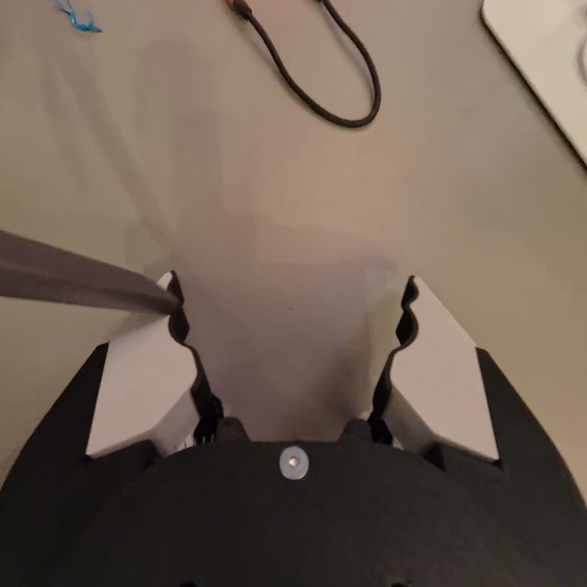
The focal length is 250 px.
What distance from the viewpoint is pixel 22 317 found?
0.133 metres

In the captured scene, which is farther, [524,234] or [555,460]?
[524,234]

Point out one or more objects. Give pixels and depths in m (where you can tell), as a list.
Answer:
- looped black usb-c cable (355,123)
- blue thread scrap (82,26)
- table (286,190): 0.161 m
- blurred dark grey bar (79,286): 0.062 m

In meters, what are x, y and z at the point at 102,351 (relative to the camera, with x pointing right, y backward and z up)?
(-0.061, -0.078, -0.019)

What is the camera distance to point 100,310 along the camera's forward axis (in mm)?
137

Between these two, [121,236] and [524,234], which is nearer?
[121,236]

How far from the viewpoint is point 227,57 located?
6.94 inches

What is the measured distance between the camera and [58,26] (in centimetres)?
16.9

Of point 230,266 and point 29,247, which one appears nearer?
point 29,247

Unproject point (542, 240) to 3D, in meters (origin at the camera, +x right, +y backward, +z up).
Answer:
(0.171, -0.169, 0.037)

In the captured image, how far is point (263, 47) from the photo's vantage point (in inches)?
7.11

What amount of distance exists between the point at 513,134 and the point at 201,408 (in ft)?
0.886

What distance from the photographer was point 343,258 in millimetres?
156

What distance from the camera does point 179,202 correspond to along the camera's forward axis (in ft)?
0.504

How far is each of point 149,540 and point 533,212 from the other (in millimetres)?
253

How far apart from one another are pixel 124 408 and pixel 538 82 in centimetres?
32.7

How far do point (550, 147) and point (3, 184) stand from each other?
0.369 m

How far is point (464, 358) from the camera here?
78 mm
